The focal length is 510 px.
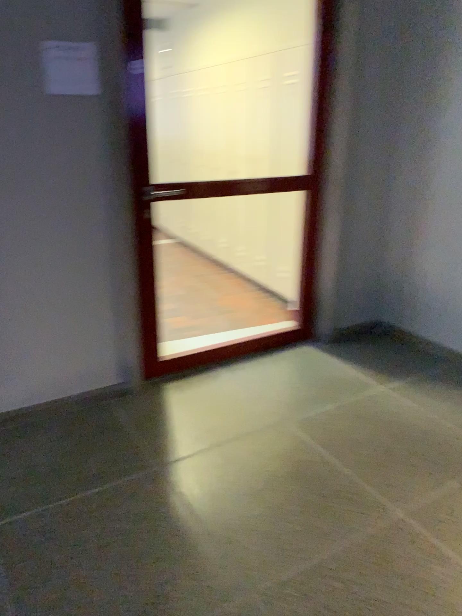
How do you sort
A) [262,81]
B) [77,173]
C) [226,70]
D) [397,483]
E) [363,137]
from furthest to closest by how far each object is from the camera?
[226,70] > [262,81] > [363,137] > [77,173] > [397,483]

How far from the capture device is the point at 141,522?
73.7 inches

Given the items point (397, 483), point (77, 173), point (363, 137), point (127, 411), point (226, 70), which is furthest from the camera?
point (226, 70)

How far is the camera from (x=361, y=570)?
5.53 ft

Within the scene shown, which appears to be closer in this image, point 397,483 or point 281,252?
point 397,483

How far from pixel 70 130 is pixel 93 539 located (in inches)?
65.8

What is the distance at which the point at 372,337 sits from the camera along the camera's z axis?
3.51 m

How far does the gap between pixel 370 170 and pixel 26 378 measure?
2369mm

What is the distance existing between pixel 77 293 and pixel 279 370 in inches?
49.9

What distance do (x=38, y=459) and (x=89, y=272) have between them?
34.8 inches

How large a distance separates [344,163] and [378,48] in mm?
691

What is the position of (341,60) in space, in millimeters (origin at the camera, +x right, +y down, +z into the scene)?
(623, -1345, 2850)

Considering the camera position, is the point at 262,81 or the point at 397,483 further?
the point at 262,81

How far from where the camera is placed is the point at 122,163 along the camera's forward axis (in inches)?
93.8

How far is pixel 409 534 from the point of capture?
6.03ft

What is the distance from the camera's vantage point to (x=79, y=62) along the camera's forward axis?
7.18ft

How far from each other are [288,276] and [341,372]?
1.26 m

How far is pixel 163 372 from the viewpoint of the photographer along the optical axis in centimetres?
295

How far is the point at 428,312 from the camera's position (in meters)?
3.31

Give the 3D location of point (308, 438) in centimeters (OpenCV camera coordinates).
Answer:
(37, 64, 239)

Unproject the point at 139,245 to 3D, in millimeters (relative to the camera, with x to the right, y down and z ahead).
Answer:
(-446, -275, 2520)

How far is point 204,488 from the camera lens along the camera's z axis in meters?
2.06

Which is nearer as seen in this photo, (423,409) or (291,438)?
(291,438)
